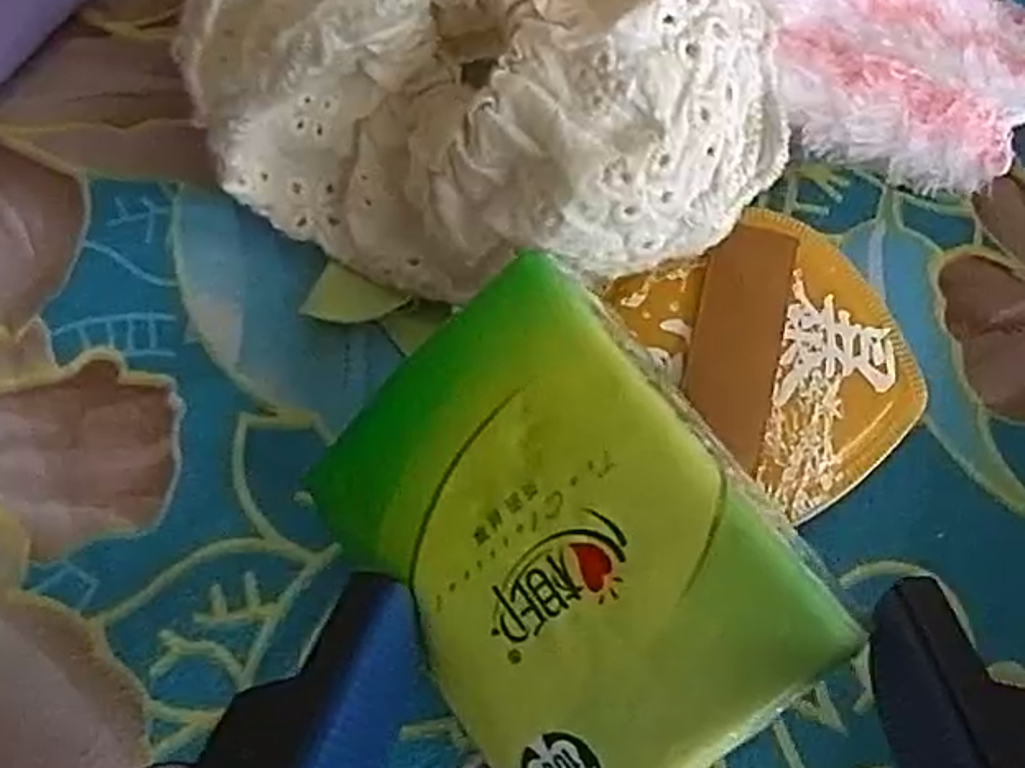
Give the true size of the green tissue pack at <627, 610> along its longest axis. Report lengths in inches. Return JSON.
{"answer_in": 2.4}

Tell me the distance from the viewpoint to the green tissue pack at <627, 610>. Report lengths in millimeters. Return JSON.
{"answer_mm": 112}

